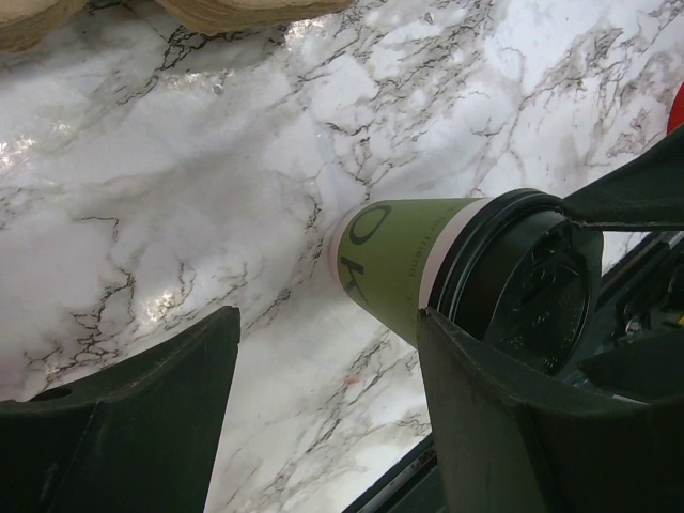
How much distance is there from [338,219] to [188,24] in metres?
0.126

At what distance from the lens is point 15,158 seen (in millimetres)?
168

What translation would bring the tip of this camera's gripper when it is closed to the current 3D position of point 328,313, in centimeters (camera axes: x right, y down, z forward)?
(-0.4, 1.3, 11.0)

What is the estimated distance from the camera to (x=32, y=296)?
18.0cm

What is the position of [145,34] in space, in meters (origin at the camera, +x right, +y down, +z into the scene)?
(-0.087, -0.099, 0.181)

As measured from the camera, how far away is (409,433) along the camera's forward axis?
0.320 m

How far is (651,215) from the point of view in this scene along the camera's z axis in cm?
11.9

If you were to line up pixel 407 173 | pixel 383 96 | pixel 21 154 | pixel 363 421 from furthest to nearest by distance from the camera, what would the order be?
pixel 363 421 → pixel 407 173 → pixel 383 96 → pixel 21 154

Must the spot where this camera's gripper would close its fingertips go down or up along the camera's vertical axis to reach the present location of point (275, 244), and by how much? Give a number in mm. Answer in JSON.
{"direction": "up", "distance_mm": 28}

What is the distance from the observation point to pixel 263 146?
0.712ft

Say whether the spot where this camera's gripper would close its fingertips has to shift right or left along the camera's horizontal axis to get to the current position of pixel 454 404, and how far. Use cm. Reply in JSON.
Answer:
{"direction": "right", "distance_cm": 3.3}

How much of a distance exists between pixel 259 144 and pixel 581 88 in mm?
276

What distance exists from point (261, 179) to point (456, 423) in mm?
163

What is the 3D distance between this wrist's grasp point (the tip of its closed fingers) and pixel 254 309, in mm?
96

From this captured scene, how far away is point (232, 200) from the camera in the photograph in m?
0.215

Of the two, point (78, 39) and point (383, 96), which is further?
point (383, 96)

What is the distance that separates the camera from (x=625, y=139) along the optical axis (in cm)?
38.1

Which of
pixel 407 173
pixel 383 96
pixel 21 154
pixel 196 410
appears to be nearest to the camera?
pixel 196 410

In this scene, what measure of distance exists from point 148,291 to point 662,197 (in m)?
0.208

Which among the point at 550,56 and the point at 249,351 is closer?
the point at 249,351

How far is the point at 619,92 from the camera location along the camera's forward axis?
1.184 feet

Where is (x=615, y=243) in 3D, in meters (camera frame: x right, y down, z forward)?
(0.267, -0.018, 0.410)

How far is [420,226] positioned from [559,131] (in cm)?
23.0

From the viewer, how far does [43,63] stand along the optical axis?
0.166 metres

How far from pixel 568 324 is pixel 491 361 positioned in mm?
104

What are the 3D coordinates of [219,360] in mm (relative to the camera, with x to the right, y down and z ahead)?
(-37, 30, 125)

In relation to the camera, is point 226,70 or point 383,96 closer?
point 226,70
